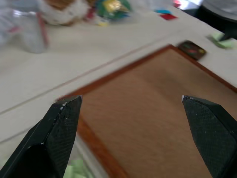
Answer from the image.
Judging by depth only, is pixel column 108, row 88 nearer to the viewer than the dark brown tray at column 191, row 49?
yes
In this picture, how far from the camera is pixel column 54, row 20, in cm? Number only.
35.8
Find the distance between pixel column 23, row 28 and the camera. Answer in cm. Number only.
27.9
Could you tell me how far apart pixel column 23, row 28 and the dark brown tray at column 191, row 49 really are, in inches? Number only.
18.1
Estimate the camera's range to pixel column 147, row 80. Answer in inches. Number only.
13.6
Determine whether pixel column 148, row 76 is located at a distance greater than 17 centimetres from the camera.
yes
